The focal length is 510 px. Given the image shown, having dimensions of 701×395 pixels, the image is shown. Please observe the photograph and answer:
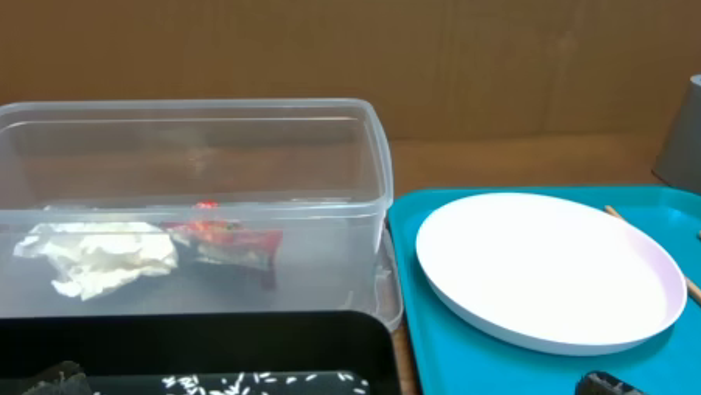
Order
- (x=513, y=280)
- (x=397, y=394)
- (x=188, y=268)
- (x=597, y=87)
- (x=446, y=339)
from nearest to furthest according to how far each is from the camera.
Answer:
1. (x=397, y=394)
2. (x=188, y=268)
3. (x=446, y=339)
4. (x=513, y=280)
5. (x=597, y=87)

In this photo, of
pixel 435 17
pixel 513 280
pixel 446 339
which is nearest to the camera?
pixel 446 339

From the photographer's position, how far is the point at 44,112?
0.415 metres

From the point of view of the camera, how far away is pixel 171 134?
1.436 feet

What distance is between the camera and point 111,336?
0.283 meters

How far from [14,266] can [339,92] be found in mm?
396

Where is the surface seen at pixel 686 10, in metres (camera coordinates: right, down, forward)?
(0.384, -0.214, 0.592)

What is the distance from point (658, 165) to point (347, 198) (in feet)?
1.133

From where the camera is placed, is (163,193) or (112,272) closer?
(112,272)

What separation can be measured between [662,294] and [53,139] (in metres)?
0.491

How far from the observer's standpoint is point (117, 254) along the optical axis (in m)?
0.283

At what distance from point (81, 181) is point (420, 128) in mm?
381

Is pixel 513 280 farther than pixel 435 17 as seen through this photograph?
No

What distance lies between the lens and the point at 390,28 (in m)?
0.565

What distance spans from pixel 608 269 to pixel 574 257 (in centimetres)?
2.6

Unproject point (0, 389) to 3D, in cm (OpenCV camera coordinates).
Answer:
(-20.4, 11.2, 28.2)

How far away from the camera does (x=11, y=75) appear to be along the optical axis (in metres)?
0.555

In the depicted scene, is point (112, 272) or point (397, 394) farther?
point (112, 272)

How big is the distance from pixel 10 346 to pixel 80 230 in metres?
0.085

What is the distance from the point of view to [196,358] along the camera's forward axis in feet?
0.963

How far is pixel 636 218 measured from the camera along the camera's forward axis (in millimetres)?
462

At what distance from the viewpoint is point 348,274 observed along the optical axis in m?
0.303

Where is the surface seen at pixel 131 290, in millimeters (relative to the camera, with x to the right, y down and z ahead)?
(-131, 55, 295)
